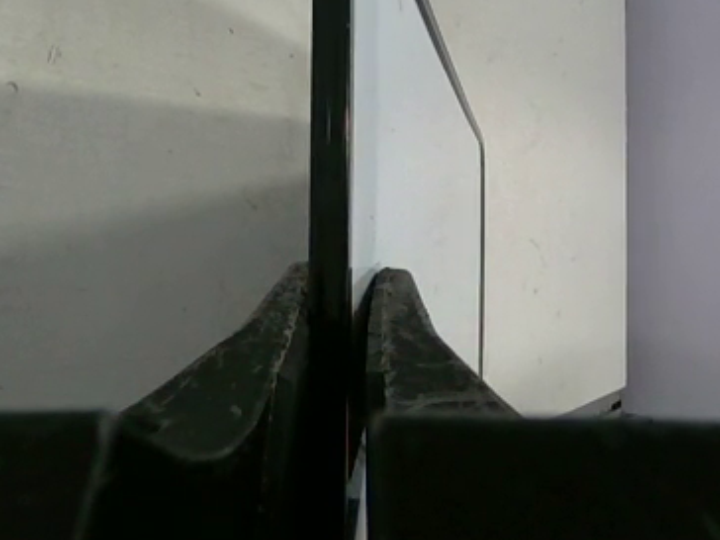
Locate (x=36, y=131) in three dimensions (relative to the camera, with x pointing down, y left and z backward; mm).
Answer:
(-47, 110, -262)

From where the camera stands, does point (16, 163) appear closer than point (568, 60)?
Yes

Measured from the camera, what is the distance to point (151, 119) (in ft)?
0.986

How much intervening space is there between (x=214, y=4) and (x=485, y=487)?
1.058ft

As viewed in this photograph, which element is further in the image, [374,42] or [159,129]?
[159,129]

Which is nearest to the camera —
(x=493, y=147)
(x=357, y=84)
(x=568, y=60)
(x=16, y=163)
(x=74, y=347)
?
(x=357, y=84)

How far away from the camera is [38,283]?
26.7 centimetres

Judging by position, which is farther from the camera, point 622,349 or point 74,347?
point 622,349

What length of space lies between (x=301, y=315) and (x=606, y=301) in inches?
26.55

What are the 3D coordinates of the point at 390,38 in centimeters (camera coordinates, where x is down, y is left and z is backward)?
(-4.6, -0.6, -15.0)

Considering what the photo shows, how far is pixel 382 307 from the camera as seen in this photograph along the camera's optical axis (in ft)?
0.385

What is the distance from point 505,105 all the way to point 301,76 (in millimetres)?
228

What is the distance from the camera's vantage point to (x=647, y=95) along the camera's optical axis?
32.06 inches

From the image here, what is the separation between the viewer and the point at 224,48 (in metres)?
0.329

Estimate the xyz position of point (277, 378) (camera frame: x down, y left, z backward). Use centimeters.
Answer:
(1.2, 0.9, -9.1)

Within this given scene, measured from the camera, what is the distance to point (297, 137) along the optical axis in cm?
37.2

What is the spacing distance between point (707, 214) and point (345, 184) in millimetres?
764

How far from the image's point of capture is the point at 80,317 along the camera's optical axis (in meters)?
0.281

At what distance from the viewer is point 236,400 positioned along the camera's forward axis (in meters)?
0.084

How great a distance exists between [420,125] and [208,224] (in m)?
0.161

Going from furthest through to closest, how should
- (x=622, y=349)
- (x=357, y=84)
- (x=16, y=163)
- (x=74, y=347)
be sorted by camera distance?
(x=622, y=349) > (x=74, y=347) > (x=16, y=163) > (x=357, y=84)

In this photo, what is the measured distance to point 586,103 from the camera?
0.690 m

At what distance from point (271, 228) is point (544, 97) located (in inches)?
13.25
